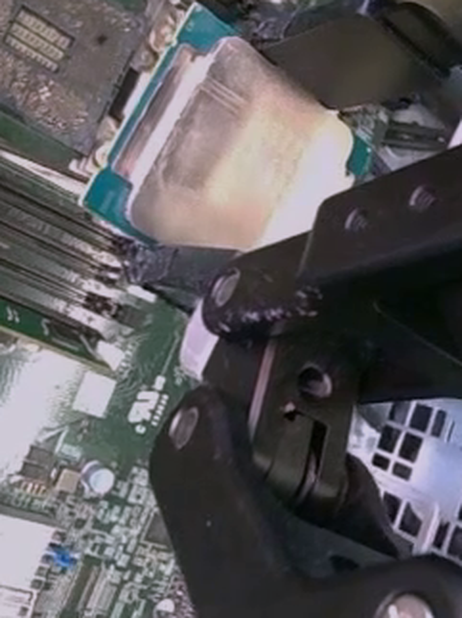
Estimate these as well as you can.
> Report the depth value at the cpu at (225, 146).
141 millimeters from the camera.
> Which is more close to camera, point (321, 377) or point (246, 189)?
Closer: point (321, 377)
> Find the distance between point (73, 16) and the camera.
Roughly 238 millimeters from the viewpoint.
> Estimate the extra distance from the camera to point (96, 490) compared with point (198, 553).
Around 174 millimeters deeper.
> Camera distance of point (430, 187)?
Point (430, 187) sits about 77 millimeters away.
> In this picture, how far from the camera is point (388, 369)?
The camera is 108 millimeters from point (388, 369).
